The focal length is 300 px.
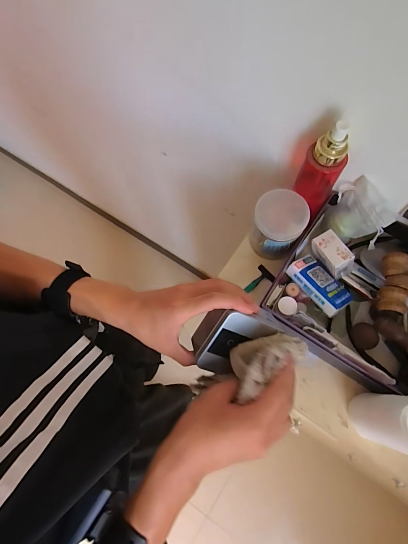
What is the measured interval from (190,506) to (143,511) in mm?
1181

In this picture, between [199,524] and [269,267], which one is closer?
[269,267]

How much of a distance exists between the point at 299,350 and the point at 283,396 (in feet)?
0.199

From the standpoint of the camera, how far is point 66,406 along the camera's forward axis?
0.982 feet

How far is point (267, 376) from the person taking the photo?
0.298 m

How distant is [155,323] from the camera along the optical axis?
0.337 m

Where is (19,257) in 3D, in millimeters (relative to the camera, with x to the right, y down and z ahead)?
(-223, -17, 360)

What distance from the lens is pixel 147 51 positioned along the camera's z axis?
0.598 m

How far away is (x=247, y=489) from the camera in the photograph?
4.243 feet

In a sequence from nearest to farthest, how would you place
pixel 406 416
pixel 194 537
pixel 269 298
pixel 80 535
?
1. pixel 80 535
2. pixel 406 416
3. pixel 269 298
4. pixel 194 537

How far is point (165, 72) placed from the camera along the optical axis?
2.078 feet

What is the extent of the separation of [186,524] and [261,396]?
1244mm

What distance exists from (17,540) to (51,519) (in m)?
0.027

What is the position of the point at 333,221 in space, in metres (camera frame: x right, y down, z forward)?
(0.225, -0.087, 0.515)

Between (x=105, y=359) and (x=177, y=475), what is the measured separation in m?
0.157

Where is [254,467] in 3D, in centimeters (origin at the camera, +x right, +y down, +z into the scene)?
(23.0, 89.5, 136.1)

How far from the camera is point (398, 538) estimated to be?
1247mm

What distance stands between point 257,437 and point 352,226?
38.1 centimetres

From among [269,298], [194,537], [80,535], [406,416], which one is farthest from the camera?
[194,537]

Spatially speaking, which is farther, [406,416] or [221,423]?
[406,416]

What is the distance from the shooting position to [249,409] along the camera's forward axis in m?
0.280

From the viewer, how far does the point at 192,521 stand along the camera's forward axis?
117.7 cm

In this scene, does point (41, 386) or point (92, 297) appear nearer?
point (41, 386)
